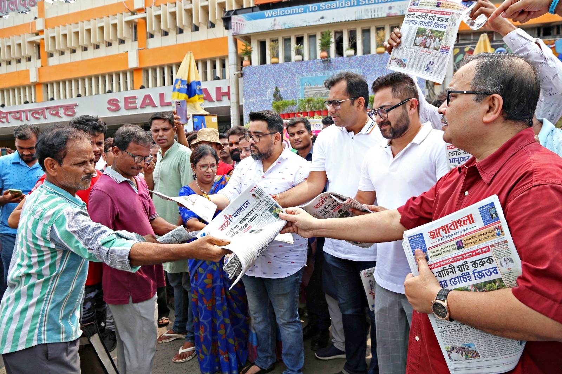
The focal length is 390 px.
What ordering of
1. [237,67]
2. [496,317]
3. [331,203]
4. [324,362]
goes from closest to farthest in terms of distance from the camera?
[496,317], [331,203], [324,362], [237,67]

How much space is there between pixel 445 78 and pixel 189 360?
1823 centimetres

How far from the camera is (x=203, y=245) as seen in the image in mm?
1813

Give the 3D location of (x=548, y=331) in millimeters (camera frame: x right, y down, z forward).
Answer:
(705, 380, 1019)

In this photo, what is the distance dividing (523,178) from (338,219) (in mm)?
944

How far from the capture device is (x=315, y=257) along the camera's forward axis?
384cm

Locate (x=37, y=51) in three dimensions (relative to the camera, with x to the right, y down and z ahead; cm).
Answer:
(-1816, -1016, 2883)

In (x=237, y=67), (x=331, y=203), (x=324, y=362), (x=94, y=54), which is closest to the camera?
(x=331, y=203)

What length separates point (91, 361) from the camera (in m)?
2.34

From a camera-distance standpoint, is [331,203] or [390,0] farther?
[390,0]

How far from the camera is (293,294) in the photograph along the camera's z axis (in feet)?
9.79

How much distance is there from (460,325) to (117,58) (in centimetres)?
2781

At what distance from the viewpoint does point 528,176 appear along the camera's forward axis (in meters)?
1.11

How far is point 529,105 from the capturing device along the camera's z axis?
1238 mm

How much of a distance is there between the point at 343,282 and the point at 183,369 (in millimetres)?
1645

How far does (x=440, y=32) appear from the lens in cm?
232

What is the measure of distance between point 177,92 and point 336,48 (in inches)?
583

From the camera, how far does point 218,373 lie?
129 inches

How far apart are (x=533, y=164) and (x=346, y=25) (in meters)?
19.7

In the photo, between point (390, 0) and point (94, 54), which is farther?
point (94, 54)

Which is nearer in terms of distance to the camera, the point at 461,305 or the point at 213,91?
the point at 461,305

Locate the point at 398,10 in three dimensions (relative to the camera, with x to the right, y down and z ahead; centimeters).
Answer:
(528, -795, 1739)

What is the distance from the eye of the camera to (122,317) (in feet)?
8.60
